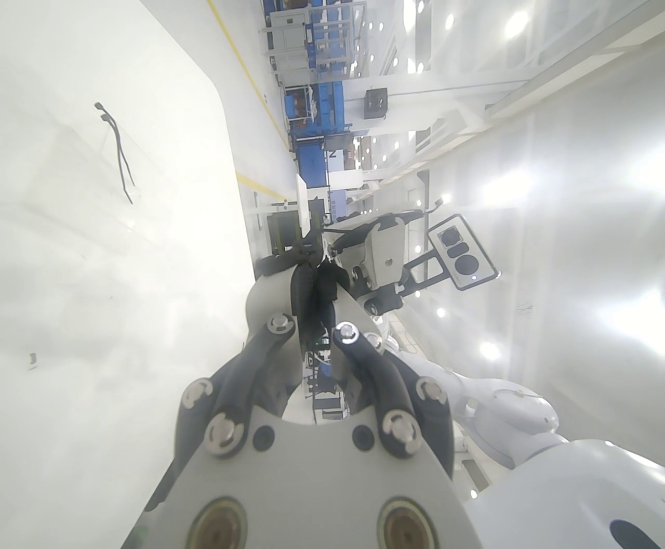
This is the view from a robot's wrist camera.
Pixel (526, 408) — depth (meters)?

0.39 m.

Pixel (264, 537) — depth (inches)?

2 in.

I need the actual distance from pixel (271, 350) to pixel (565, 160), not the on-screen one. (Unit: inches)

188 in.

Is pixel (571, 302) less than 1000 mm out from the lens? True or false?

False.

